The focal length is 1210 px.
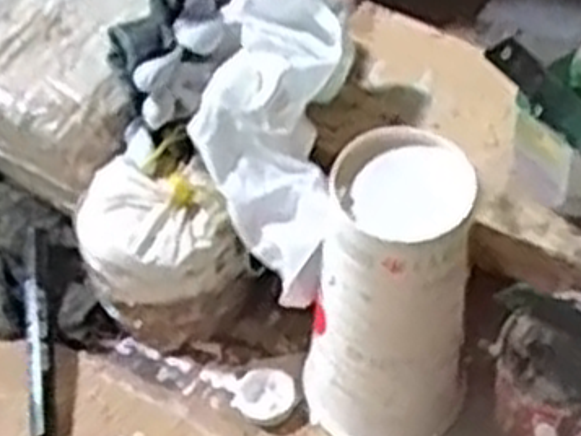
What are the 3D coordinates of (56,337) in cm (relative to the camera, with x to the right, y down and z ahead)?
(-13.0, 6.7, 67.6)

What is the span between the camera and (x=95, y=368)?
26.68 inches

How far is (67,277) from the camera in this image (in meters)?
0.69

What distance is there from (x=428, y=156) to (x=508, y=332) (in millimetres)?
111

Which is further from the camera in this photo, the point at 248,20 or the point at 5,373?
the point at 5,373

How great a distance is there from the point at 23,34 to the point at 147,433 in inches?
9.27

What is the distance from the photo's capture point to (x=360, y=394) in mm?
594

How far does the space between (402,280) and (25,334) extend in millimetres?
251

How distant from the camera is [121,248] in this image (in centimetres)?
61.1

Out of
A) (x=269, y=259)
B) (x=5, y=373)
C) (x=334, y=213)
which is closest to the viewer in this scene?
(x=334, y=213)

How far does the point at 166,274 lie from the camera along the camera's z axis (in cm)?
61.8

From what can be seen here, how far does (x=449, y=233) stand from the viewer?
0.51 m

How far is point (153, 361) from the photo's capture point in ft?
2.22

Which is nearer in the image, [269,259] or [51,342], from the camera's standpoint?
[269,259]

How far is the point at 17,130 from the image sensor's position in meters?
0.68

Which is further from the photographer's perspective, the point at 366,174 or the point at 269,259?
the point at 269,259

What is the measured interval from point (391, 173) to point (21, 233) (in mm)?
276

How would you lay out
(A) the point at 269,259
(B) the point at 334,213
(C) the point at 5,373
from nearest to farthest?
1. (B) the point at 334,213
2. (A) the point at 269,259
3. (C) the point at 5,373

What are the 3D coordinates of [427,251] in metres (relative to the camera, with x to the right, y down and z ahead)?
(0.057, 0.014, 0.505)

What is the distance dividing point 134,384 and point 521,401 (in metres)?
0.22

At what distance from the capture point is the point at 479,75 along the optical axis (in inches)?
26.44

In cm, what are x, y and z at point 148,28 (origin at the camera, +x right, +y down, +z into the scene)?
(-7.7, -10.3, 67.0)

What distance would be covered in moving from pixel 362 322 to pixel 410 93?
0.19 meters
